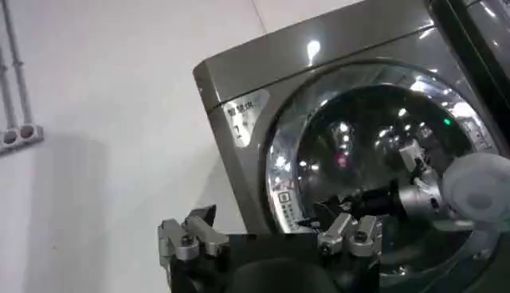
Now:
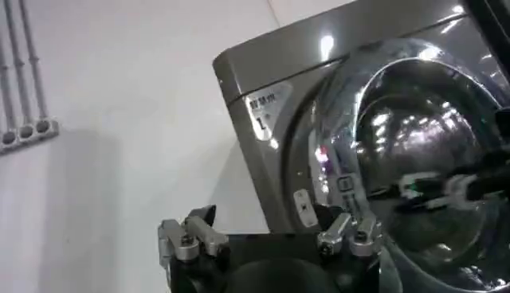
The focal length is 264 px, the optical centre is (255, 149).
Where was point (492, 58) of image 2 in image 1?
[459, 68]
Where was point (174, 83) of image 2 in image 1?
[162, 87]
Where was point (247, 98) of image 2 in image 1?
[226, 106]
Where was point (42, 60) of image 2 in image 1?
[26, 64]
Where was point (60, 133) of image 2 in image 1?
[45, 138]
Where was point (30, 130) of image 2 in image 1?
[14, 135]
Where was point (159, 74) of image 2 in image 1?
[146, 79]
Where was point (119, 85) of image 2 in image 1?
[105, 90]
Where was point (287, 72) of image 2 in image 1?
[265, 81]
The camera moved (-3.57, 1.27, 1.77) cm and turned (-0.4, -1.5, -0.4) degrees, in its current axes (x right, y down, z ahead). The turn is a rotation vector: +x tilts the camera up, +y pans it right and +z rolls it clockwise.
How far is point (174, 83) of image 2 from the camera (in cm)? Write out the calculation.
In image 1: (162, 87)
Lens distortion: small
Without the rotation = (162, 87) rotated by (0.4, 1.5, 0.4) degrees = (170, 85)
Disparity in x = 170 - 174 = -4 px, too small to triangulate
Depth: about 156.6 cm
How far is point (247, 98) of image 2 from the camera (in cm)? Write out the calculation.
In image 1: (226, 106)
Lens distortion: small
Without the rotation = (226, 106) rotated by (0.4, 1.5, 0.4) degrees = (233, 104)
Disparity in x = 233 - 247 = -14 px
Pixels from centre = 233 - 255 = -22 px
Depth = (focal length * move right - pixels from centre * move ahead) / disparity = (264 * (-3.57) - (-22) * 1.77) / (-14) = (-942.48 - (-38.94)) / (-14) = -903.54 / (-14) = 64.5 cm
